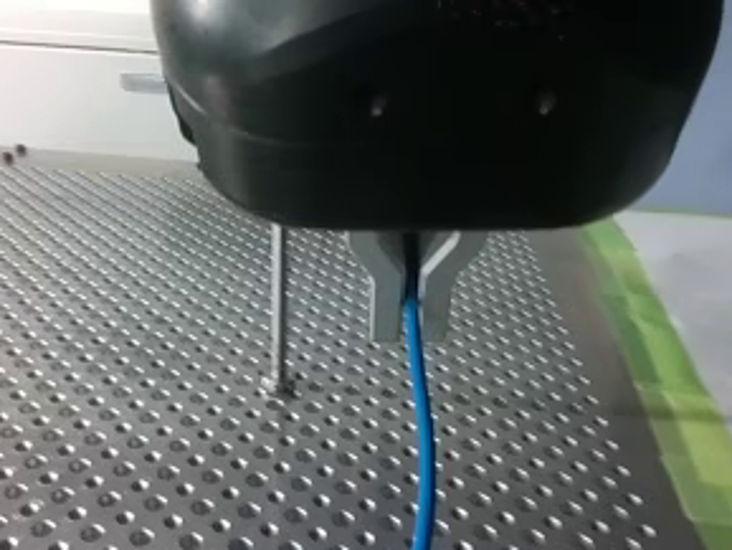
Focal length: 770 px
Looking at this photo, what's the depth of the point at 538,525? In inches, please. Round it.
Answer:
Depth: 13 inches.
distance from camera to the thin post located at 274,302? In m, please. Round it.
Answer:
It's about 0.39 meters away.
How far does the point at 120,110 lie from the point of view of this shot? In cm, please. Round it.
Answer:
Its depth is about 121 centimeters.
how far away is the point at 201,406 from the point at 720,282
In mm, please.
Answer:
Roughly 415 millimeters in a straight line.
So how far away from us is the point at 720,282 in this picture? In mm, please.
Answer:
Roughly 596 millimeters from the viewpoint.
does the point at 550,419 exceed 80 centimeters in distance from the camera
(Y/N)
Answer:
N.
